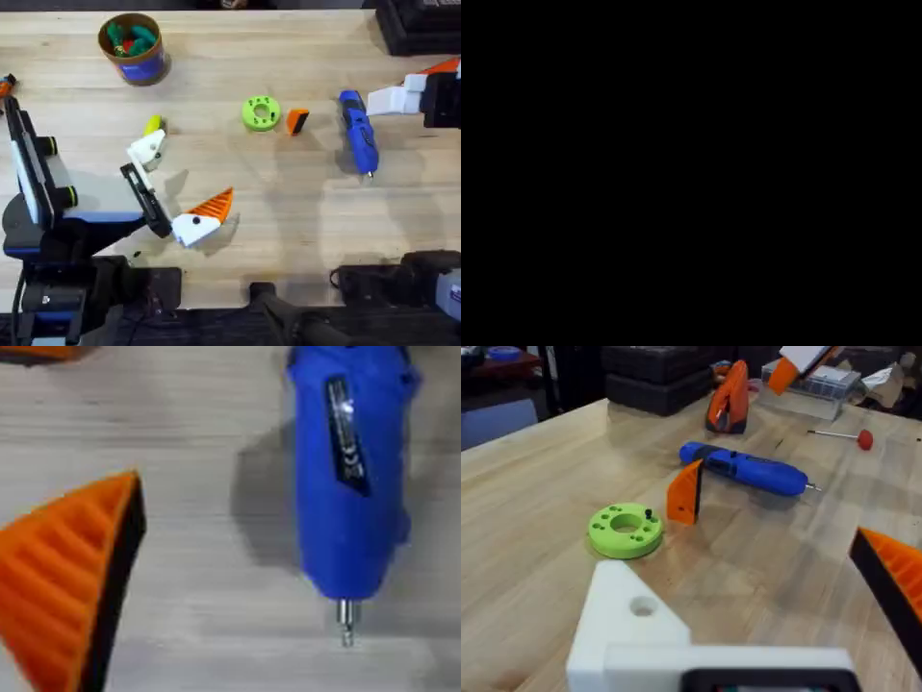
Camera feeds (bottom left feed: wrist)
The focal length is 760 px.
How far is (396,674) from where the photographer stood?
0.363 m

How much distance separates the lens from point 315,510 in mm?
316

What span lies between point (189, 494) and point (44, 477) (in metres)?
0.071

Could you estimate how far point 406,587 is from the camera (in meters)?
0.355

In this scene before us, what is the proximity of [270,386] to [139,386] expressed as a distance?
62 mm

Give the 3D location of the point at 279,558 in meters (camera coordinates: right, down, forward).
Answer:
(0.024, 0.019, 0.363)

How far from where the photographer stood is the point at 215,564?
1.212ft

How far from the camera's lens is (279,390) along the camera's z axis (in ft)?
1.149

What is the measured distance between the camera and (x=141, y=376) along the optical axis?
0.361m

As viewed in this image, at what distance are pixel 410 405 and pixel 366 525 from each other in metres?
0.068

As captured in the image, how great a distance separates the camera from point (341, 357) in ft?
0.996

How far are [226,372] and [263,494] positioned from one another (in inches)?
2.37

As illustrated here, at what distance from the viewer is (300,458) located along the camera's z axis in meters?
0.319

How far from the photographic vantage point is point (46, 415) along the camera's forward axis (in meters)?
0.372

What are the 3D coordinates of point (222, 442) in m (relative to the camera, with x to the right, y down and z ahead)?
(-0.003, -0.036, 0.359)

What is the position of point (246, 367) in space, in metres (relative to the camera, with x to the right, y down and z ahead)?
(0.008, -0.071, 0.351)
